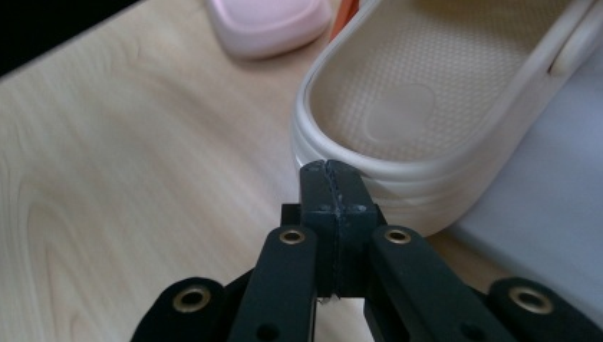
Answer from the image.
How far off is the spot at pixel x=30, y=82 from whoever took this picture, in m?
Roughly 0.274 metres.
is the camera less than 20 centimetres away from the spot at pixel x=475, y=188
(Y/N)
Y.
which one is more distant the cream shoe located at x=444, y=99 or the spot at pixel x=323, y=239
The cream shoe located at x=444, y=99.
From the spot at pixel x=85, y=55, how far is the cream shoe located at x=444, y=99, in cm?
Roughly 30.9 centimetres.
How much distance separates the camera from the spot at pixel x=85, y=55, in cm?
Roughly 28.4 centimetres.
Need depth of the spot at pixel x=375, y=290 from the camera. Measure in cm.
Roughly 7.4 centimetres.
